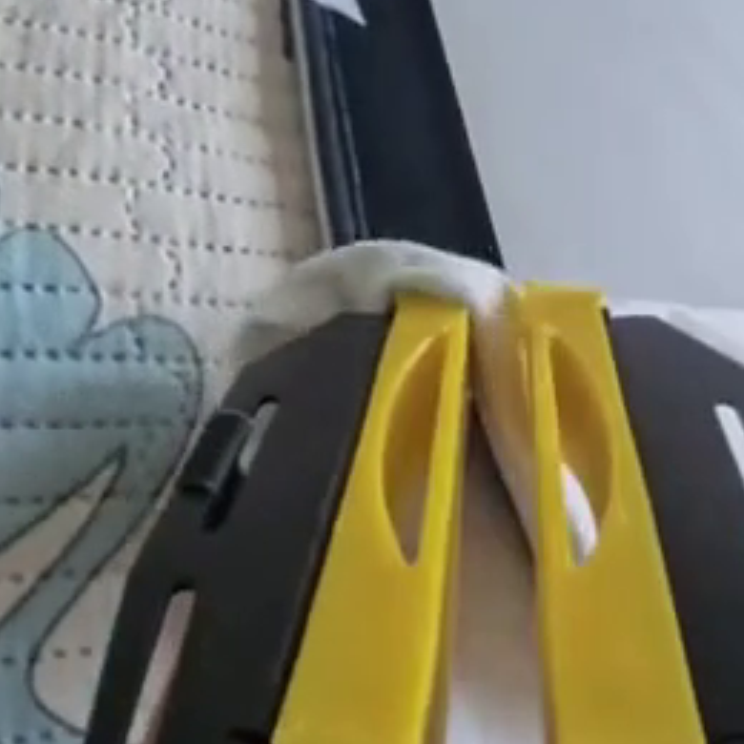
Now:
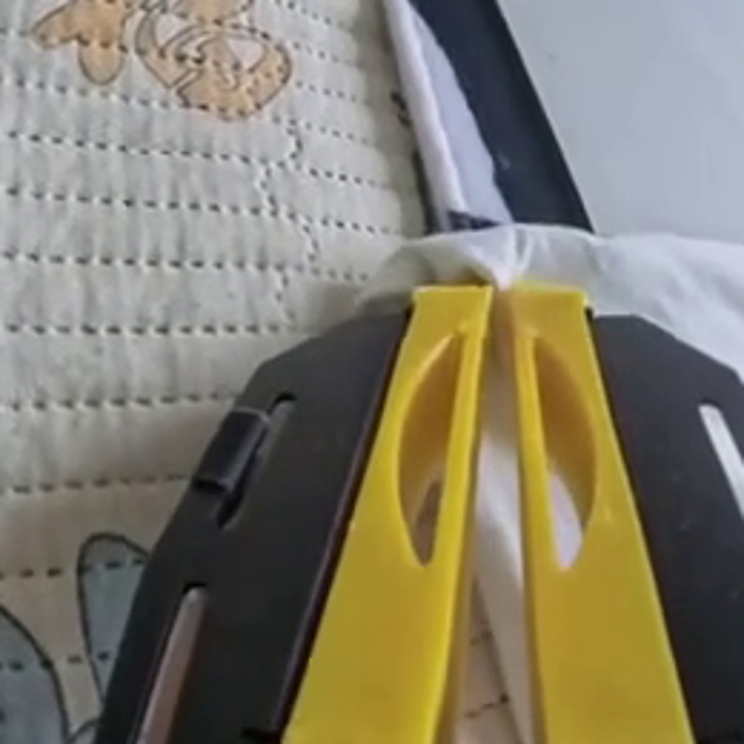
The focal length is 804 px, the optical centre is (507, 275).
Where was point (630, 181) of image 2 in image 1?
[497, 19]
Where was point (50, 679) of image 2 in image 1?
out of view
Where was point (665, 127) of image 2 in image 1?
out of view
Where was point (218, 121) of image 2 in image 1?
out of view
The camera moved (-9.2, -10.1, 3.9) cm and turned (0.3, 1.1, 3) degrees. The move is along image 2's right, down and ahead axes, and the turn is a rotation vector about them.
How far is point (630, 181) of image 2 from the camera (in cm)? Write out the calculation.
Same point in image 1: (497, 19)
Lens distortion: small
With the camera's turn undone = (497, 19) rotated by (-0.3, -1.1, -3) degrees = (468, 25)
Disparity in x = 468 - 630 = -162 px
Pixels from centre = 468 - 507 = -39 px
Depth = (focal length * move right - pixels from centre * move ahead) / disparity = (804 * (-9.2) - (-39) * 3.9) / (-162) = (-7396.8 - (-152.1)) / (-162) = -7244.7 / (-162) = 44.7 cm
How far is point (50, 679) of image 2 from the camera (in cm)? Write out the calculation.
Same point in image 1: out of view, so can't triangulate
Depth by eye: about 15.9 cm
